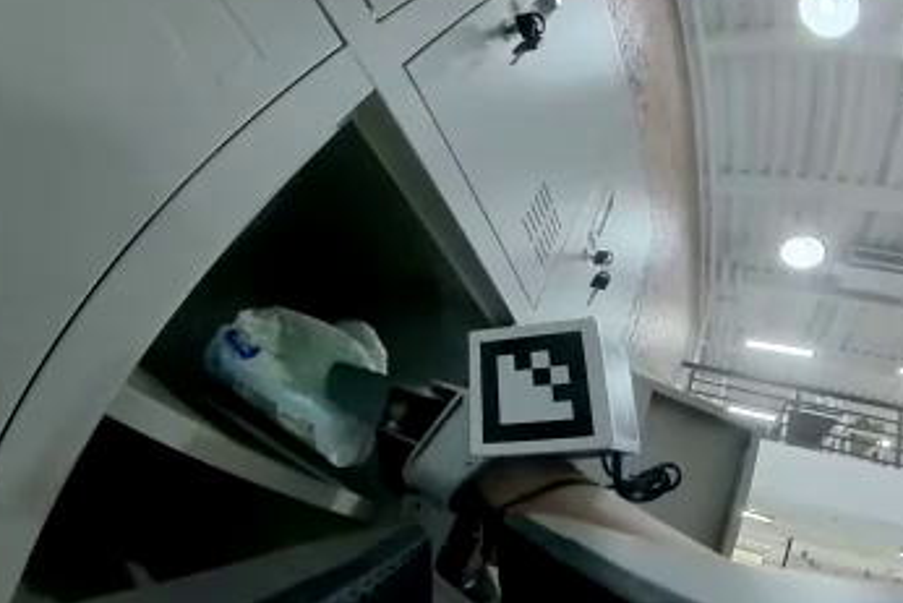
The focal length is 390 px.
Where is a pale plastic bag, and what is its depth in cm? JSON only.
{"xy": [280, 358], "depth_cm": 28.4}
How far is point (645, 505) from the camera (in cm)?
31.4
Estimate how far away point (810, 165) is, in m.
2.998
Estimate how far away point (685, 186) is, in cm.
313.1
